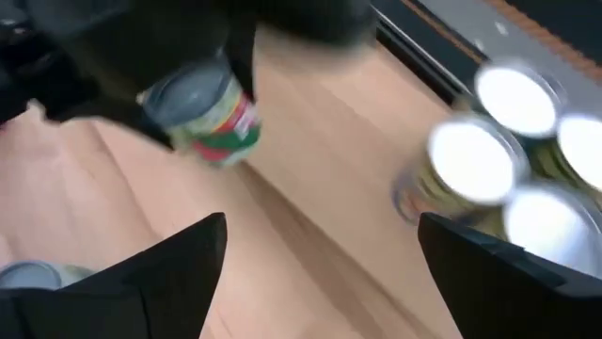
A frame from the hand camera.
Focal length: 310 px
[request] Camera distance of the spot at (406, 283)? (Unit: cm) Leave out the unit.
[reply] 28.3
[request] Please estimate how far the spot at (406, 283) lies from the spot at (396, 279). (Unit: cm) Leave out the unit.
[reply] 1.0
[request] If I'm looking through this camera, how far away is the spot at (134, 151)? (Unit: cm) Leave out the unit.
[reply] 38.0
[request] Which is farther out, the spot at (45, 51) or the spot at (287, 300)?
[reply] spot at (287, 300)
